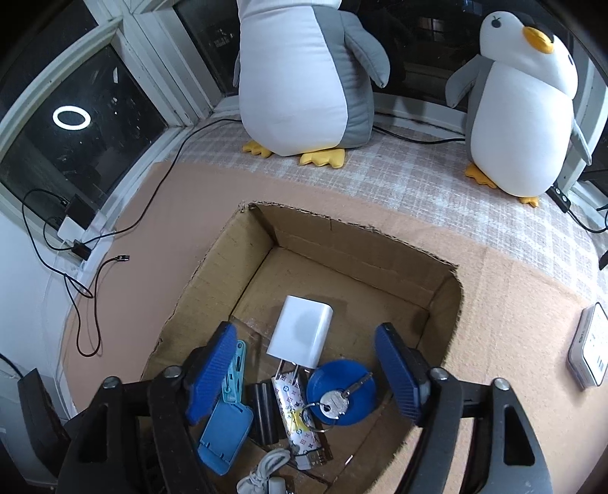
ok so the light blue clip at (x=234, y=374) and the key at (x=344, y=394), which one is further away from the camera in this shot Answer: The light blue clip
Give an estimate of the distance between the black block at (x=262, y=410) and the light blue clip at (x=234, y=374). Report lengths in centimetres. Answer: Approximately 3.6 cm
From the camera's point of view, how much farther is the spot at pixel (x=177, y=286) than the blue phone stand at (x=224, y=433) (centimetres)? Answer: Approximately 9.3 cm
I need to know which of the black block at (x=262, y=410) and the open cardboard box at (x=220, y=266) is farther from the camera. Answer: The open cardboard box
Say how far the spot at pixel (x=433, y=306) is from the patterned lighter at (x=295, y=414). Report lengths in centimetres. Answer: Approximately 12.7 cm
